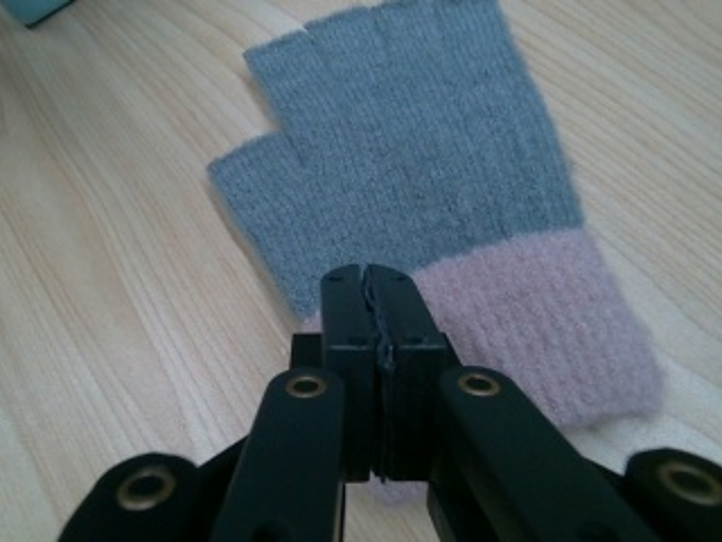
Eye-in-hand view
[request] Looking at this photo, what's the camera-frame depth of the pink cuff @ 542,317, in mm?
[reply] 112
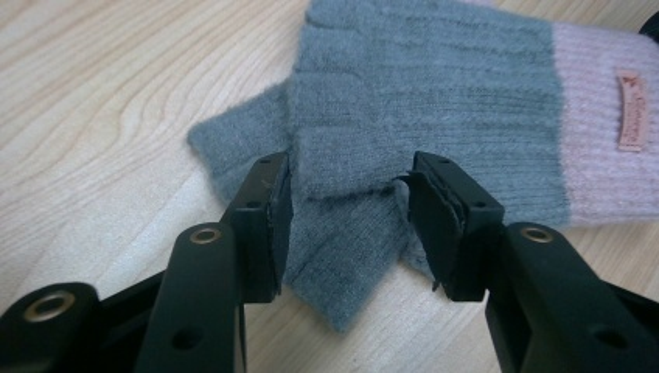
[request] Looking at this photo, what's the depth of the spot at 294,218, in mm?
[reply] 105
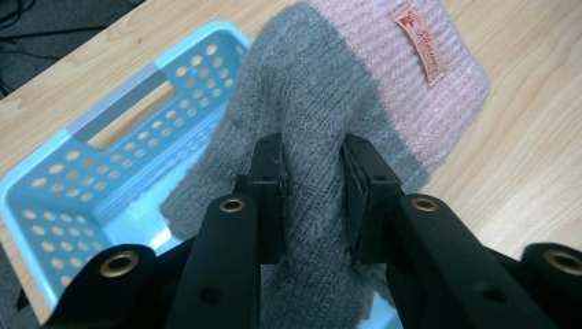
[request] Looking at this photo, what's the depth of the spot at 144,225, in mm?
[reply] 272
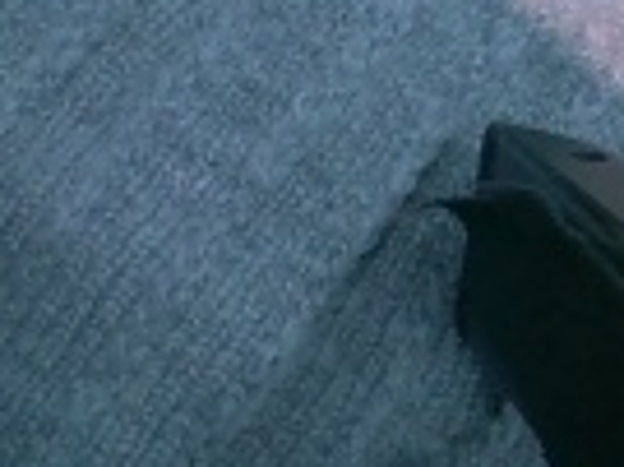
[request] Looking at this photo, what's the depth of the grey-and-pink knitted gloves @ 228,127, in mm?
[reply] 108
